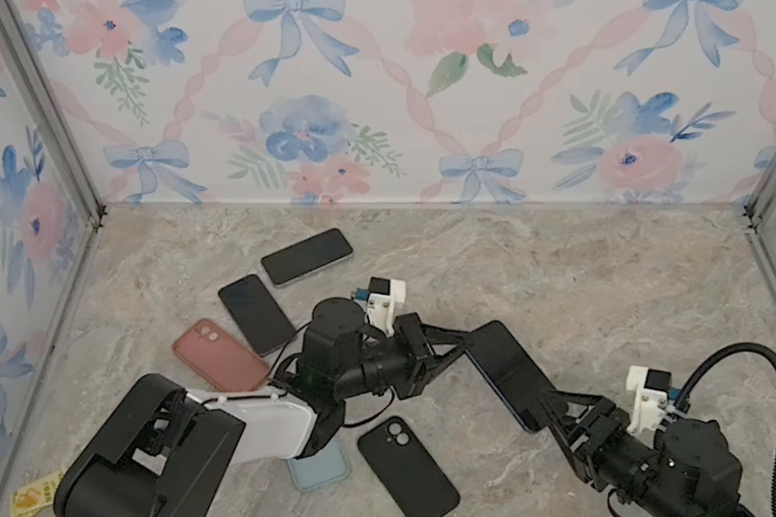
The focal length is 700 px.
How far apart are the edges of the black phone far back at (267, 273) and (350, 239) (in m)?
0.148
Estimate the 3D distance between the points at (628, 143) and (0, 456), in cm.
108.2
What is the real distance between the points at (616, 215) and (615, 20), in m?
0.361
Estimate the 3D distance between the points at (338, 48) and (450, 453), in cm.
60.7
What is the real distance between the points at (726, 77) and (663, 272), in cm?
31.5
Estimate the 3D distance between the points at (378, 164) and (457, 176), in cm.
13.9
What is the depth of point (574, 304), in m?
1.107
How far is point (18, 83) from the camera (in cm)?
102.5
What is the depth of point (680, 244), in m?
1.191
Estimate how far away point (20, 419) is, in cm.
103.0
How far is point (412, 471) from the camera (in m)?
0.934
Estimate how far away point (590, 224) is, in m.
1.219
